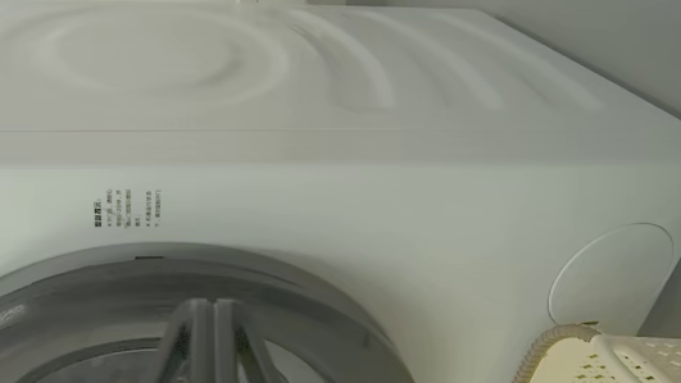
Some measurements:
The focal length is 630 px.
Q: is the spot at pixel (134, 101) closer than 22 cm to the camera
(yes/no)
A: no
